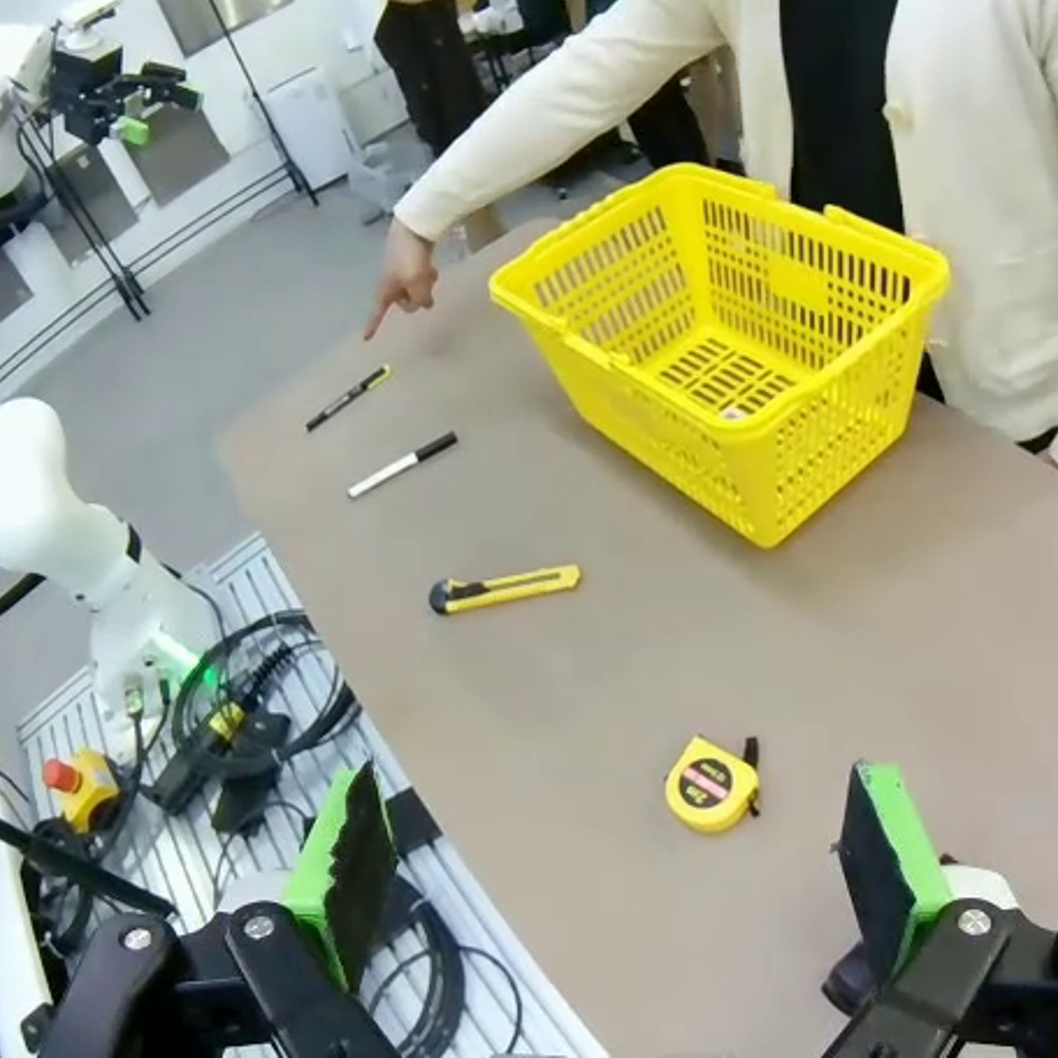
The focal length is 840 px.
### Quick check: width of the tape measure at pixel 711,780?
64 millimetres

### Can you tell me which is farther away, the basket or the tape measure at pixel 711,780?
the basket

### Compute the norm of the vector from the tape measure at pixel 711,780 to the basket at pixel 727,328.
516 millimetres

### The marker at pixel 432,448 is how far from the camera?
916 millimetres

